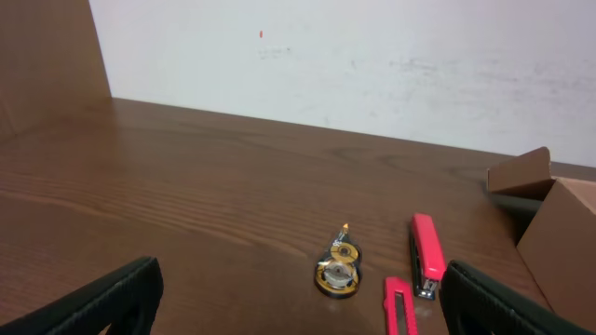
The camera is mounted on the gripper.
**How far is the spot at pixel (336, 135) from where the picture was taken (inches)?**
23.8in

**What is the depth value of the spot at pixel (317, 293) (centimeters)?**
28.8cm

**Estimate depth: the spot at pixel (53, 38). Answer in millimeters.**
550mm

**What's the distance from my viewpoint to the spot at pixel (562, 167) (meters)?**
0.552m

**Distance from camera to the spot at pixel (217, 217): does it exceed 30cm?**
yes

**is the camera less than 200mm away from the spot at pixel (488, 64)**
no

